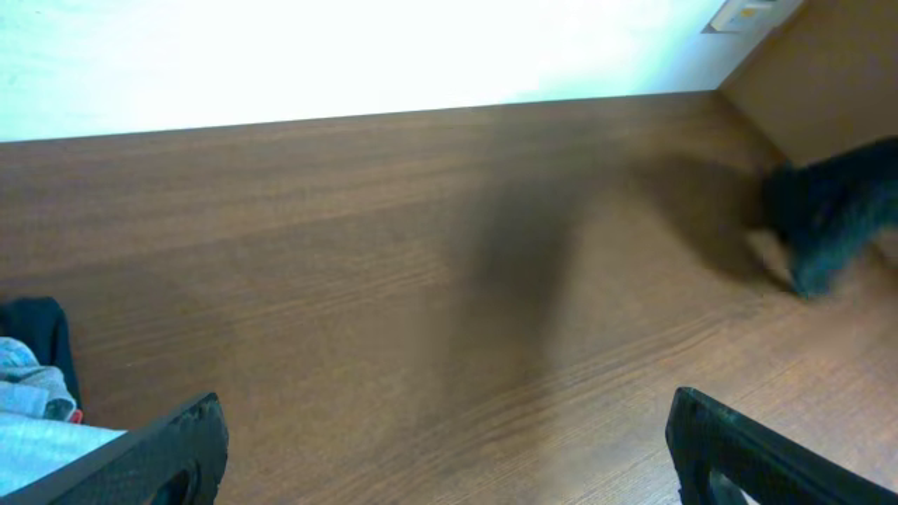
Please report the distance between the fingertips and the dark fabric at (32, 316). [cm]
Distance is 37.4 cm.

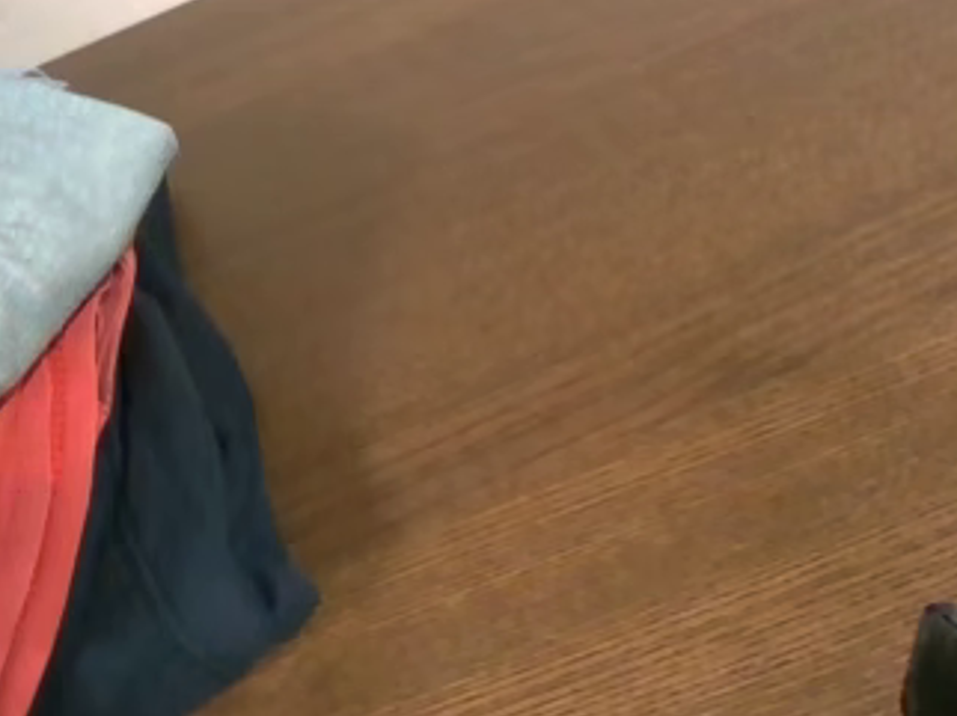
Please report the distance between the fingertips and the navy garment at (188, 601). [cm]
Distance is 15.9 cm.

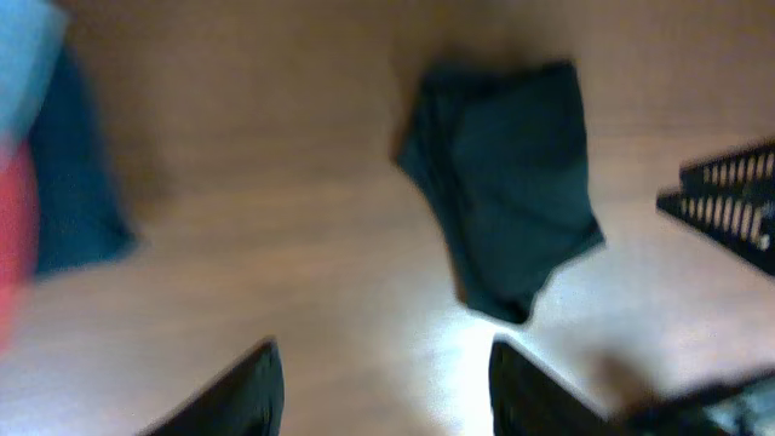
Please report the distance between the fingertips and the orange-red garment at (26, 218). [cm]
Distance is 23.6 cm.

